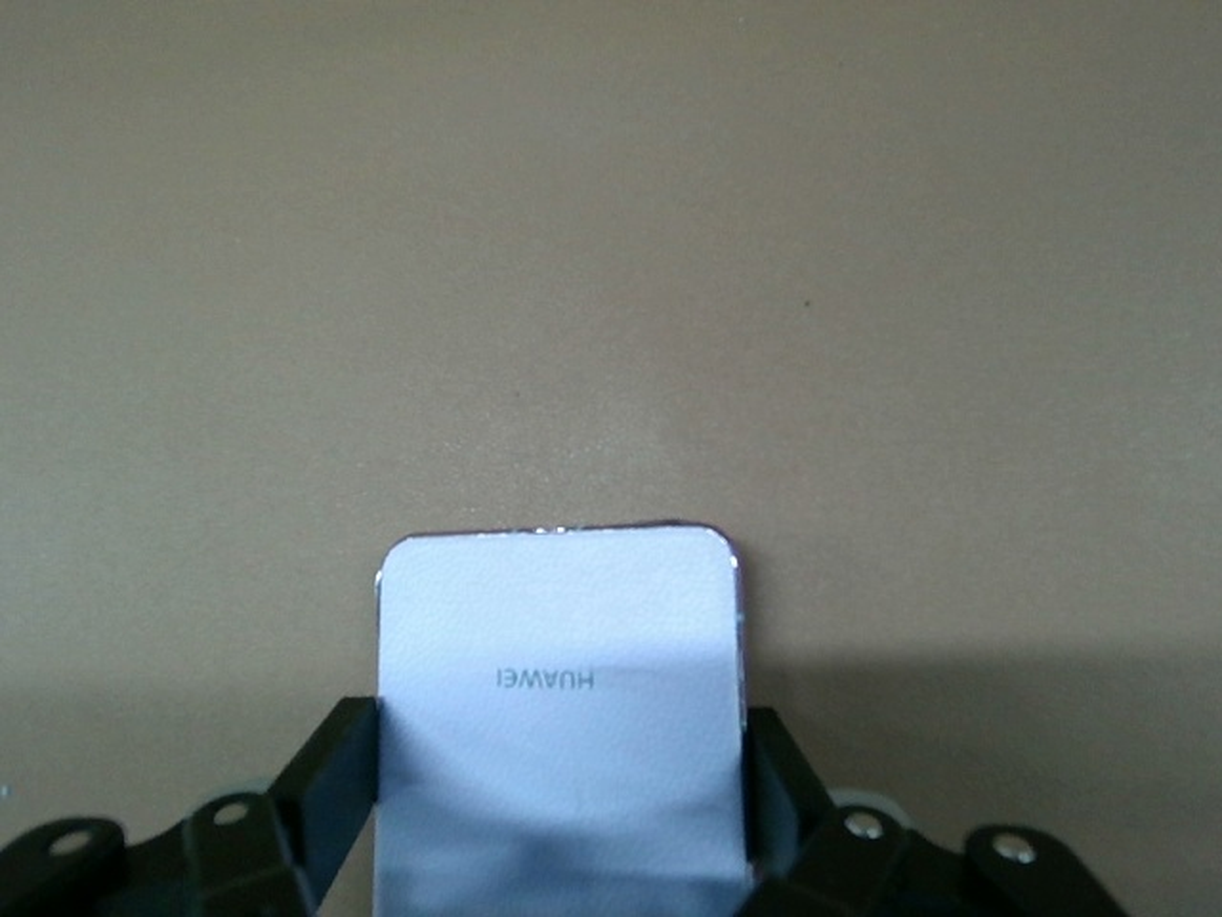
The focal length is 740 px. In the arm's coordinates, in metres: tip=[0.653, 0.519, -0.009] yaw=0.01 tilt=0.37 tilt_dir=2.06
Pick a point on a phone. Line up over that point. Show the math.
Phone: at (558, 660)
Where the gripper would land: (567, 730)
Offset right in the picture ≈ 0.004 m
Offset up in the picture ≈ 0.016 m
Picture right, in the arm's axes = (cos(yaw), sin(yaw)) = (cos(0.01), sin(0.01)) = (1.000, 0.010)
Picture up, in the arm's axes = (-sin(yaw), cos(yaw)) = (-0.010, 1.000)
Move = offset right · picture right + offset up · picture up = 0.004 · (1.000, 0.010) + 0.016 · (-0.010, 1.000) = (0.004, 0.016) m
Goal = tip + move = (0.653, 0.519) + (0.004, 0.016) = (0.657, 0.535) m
Length of the move = √(0.004² + 0.016²) = 0.016 m
Already lined up (within 0.02 m)? 0.016 < 0.02, so yes
